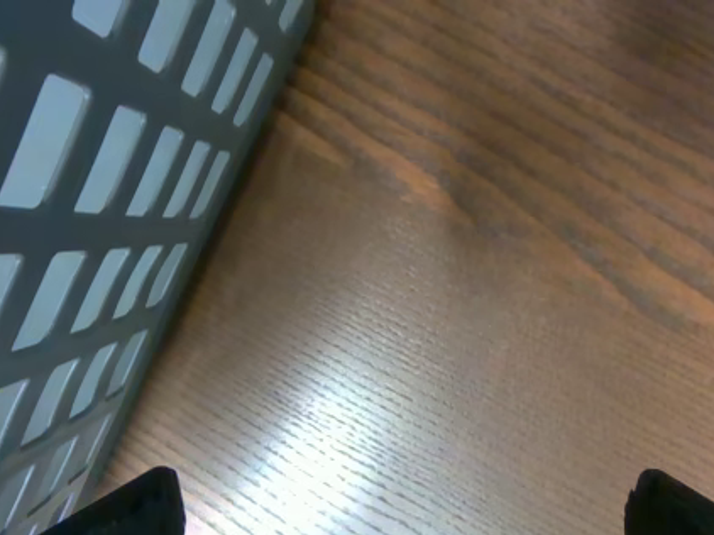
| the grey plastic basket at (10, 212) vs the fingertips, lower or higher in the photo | Higher. |
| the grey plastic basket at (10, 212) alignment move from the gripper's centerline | 2.8 in left, 1.7 in up. |
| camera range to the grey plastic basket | 4.0 in. |
